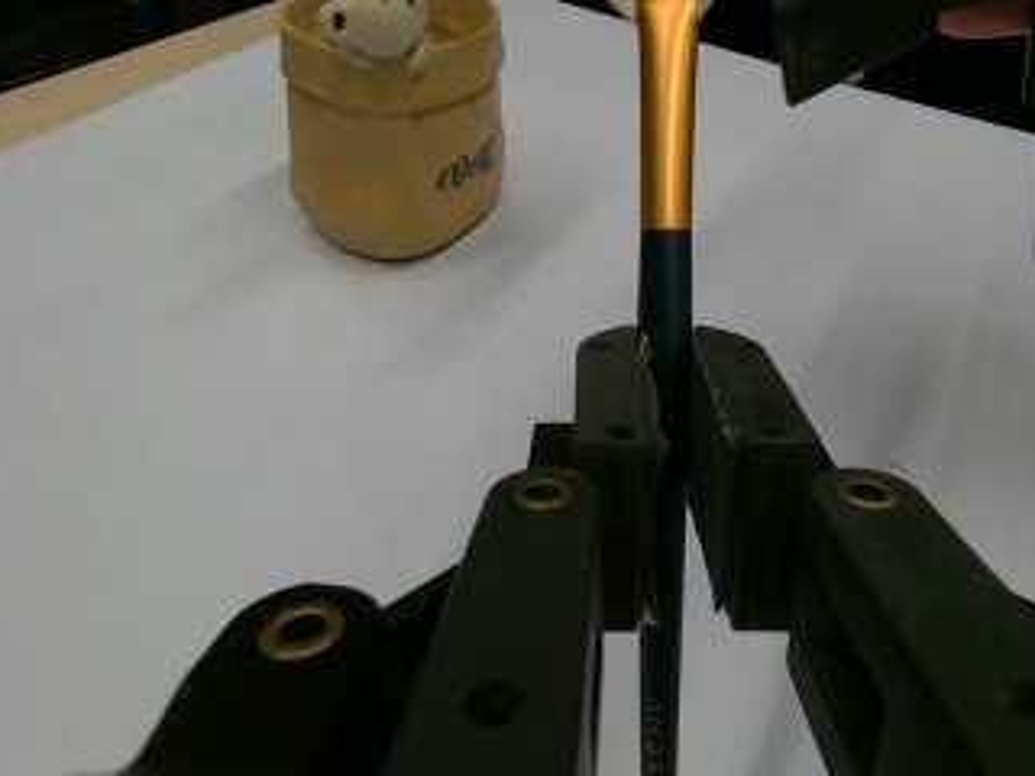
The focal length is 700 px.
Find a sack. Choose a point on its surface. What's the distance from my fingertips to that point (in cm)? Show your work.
Where the fingertips would meet: at (677, 435), depth ≈ 11.4 cm
Sack: at (396, 134), depth ≈ 23.4 cm
Forward = object depth - fingertip depth = 23.4 - 11.4 = 12.0 cm
Right of the fingertips ≈ -8.4 cm
Down from the fingertips ≈ -9.3 cm
Total distance = sqrt(forward^2 + right^2 + down^2) = sqrt(12.0^2 + (-8.4)^2 + (-9.3)^2) = 17.4 cm
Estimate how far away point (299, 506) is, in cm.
19.5
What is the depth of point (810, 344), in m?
0.26
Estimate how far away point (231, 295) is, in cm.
24.8
